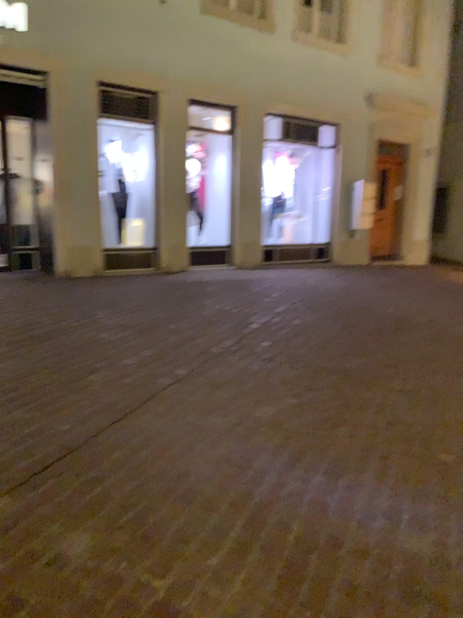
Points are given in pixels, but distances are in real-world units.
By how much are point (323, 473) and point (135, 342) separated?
2061 mm

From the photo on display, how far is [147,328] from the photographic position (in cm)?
459

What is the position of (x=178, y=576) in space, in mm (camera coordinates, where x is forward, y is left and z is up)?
(1832, 186, -977)

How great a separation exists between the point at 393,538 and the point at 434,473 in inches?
25.7

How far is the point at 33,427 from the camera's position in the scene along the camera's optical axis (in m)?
2.73

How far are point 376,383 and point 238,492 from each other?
1.91 m

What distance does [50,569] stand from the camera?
179 cm

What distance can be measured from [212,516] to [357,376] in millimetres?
2190

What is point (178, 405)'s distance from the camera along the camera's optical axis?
3191mm

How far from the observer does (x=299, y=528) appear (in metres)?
2.18

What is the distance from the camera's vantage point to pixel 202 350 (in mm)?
4230

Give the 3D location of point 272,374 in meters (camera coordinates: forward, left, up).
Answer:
(3.92, -0.32, -0.55)

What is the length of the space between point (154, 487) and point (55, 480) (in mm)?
442

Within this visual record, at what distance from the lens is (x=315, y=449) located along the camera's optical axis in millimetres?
2885

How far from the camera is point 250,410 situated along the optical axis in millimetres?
3252

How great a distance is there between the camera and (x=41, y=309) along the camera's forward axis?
4.74 metres

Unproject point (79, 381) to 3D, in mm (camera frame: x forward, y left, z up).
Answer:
(3361, 986, -517)

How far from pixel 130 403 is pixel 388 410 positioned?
171cm
